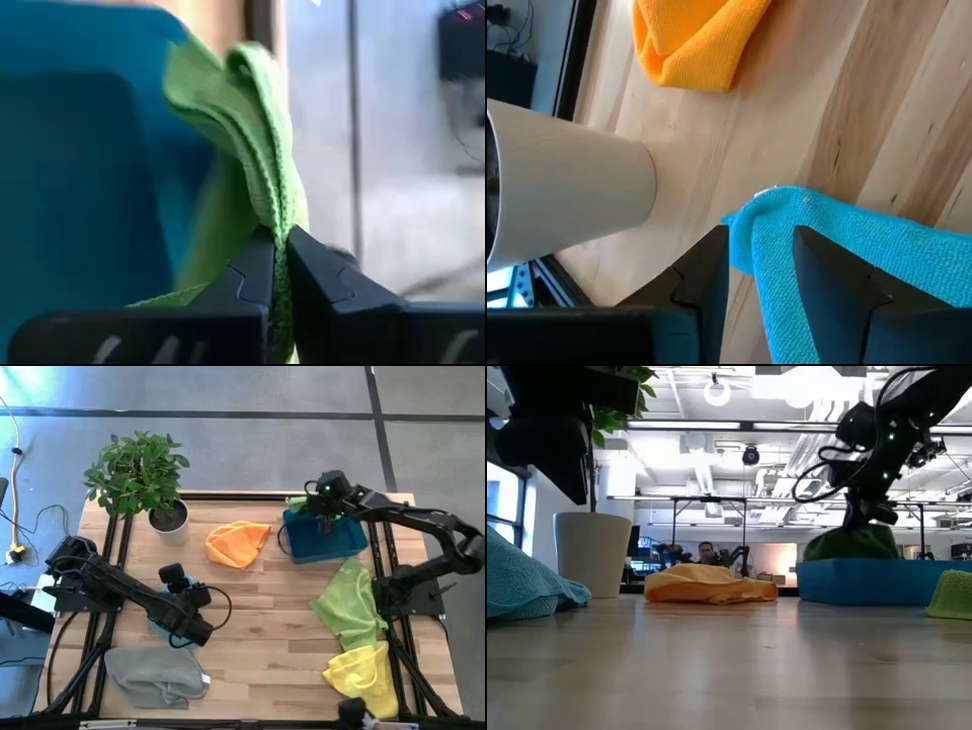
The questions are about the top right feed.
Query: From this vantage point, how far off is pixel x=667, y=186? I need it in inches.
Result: About 12.2 inches from the camera.
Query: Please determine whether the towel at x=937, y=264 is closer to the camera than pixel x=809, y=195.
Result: yes
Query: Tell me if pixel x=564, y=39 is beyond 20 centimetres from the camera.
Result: yes
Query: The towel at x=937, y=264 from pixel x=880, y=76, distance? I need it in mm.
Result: Estimated: 111 millimetres.
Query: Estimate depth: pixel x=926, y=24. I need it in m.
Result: Roughly 0.178 metres from the viewpoint.
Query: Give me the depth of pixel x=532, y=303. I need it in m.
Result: Around 0.447 metres.
